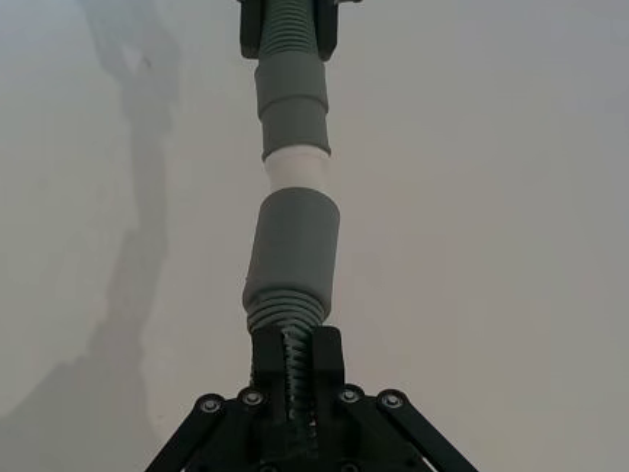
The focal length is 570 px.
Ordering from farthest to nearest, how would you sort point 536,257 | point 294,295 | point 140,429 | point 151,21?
point 536,257 > point 151,21 > point 140,429 > point 294,295

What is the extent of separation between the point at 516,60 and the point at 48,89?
1.331ft

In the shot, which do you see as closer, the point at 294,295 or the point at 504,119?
the point at 294,295

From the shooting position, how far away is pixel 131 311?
10.77 inches

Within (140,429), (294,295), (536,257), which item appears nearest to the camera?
(294,295)

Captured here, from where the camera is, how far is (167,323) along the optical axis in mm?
292

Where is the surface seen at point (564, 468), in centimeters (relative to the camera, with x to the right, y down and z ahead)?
(17.8, 16.6, 40.8)

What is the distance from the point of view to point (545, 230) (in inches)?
18.75

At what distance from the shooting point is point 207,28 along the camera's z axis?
0.428 meters

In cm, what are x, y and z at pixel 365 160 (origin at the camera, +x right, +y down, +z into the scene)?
(4.3, -6.4, 49.9)

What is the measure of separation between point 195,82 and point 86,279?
0.186 metres

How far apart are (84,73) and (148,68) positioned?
0.182ft

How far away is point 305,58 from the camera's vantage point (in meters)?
0.217

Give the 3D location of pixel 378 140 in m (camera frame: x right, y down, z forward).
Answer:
(0.054, -0.082, 0.506)

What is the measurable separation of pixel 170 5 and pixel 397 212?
235mm

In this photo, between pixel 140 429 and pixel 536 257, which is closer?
pixel 140 429

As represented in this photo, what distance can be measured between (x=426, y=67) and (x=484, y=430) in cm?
31.6

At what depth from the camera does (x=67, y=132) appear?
279 millimetres

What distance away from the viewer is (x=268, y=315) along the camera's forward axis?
0.167 metres

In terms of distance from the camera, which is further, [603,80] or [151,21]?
[603,80]

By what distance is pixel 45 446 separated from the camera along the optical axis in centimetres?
21.1

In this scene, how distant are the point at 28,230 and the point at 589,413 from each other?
390 millimetres

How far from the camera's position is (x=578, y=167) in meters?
0.488
